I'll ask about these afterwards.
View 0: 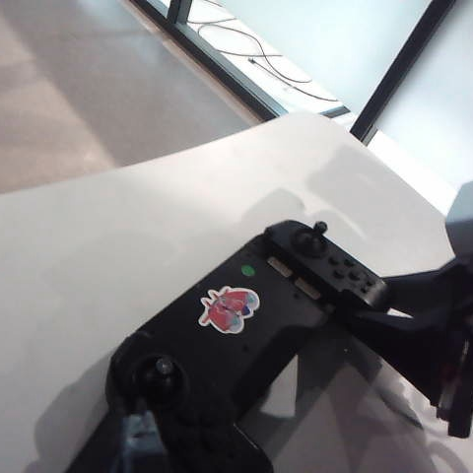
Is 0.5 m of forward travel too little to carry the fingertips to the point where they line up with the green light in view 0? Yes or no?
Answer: no
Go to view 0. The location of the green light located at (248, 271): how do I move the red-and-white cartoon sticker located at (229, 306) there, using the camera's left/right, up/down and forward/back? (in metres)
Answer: 0.018 right; 0.022 up; 0.025 forward
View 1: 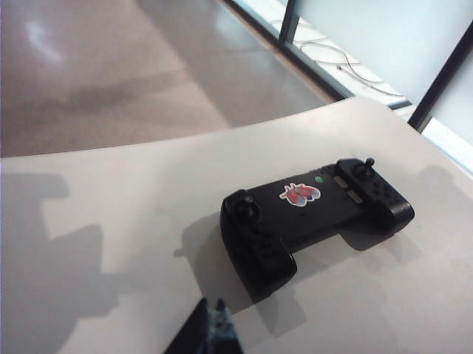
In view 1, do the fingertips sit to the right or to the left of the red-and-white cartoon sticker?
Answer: left
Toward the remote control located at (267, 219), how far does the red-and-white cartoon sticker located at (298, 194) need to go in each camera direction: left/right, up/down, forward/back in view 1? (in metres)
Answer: 0.039 left; 0.022 down; 0.045 back
